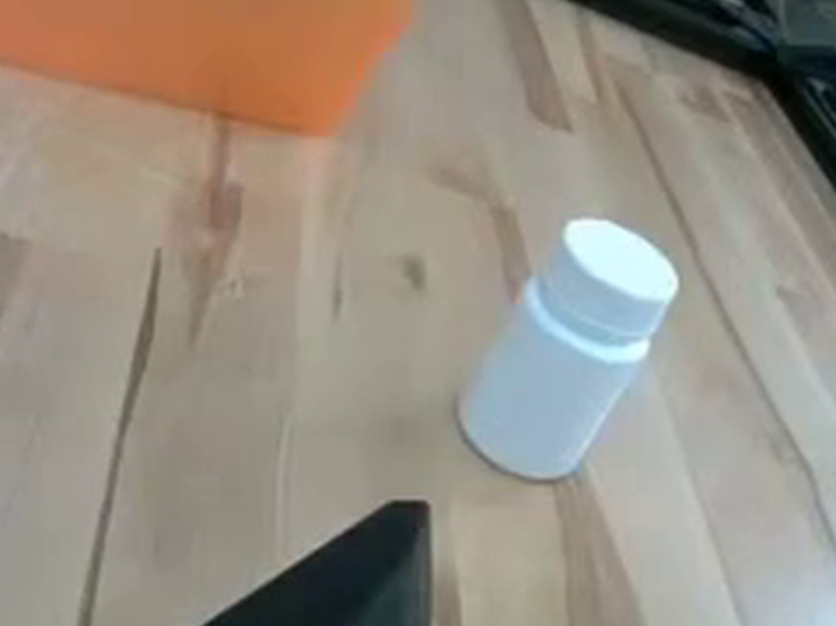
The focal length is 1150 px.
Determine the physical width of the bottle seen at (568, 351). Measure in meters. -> 0.036m.
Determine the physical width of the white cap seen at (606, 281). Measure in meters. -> 0.033m.
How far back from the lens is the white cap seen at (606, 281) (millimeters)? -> 300mm.
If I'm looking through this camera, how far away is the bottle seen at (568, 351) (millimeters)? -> 311mm.
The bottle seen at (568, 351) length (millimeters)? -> 77mm.
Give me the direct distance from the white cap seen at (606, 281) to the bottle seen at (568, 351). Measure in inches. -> 0.9in.
